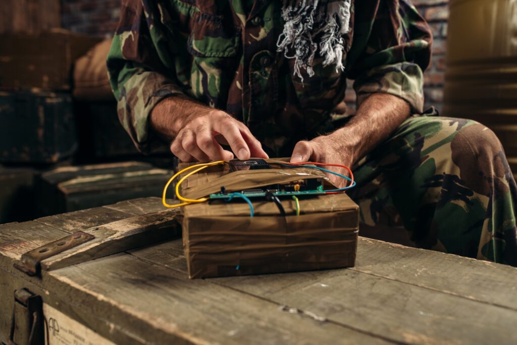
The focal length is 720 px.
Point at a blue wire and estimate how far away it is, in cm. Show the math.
Position in the image: (326, 171)
Endpoints: (276, 163), (354, 185)
Size in the image = √((354 - 276)² + (185 - 163)²) = 81 px
Actual size ≈ 10.1 cm
Depth = focal length × actual size / size in the image = 720 × 10.1 / 81 = 89.8 cm
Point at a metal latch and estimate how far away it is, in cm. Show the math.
Position in the image: (49, 251)
Endpoints: (15, 267), (88, 233)
Size in the image = √((88 - 15)² + (267 - 233)²) = 81 px
Actual size ≈ 9.8 cm
Depth = focal length × actual size / size in the image = 720 × 9.8 / 81 = 87.1 cm
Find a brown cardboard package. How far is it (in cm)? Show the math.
Position in the image: (266, 231)
Endpoints: (182, 228), (356, 234)
Size in the image = √((356 - 182)² + (234 - 228)²) = 174 px
Actual size ≈ 20.1 cm
Depth = focal length × actual size / size in the image = 720 × 20.1 / 174 = 83.2 cm
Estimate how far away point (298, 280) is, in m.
0.831
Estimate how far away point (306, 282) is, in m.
0.827
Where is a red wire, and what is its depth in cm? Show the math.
Position in the image: (327, 165)
Endpoints: (283, 163), (353, 178)
Size in the image = √((353 - 283)² + (178 - 163)²) = 72 px
Actual size ≈ 9.4 cm
Depth = focal length × actual size / size in the image = 720 × 9.4 / 72 = 94.0 cm
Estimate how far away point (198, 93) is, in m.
1.339
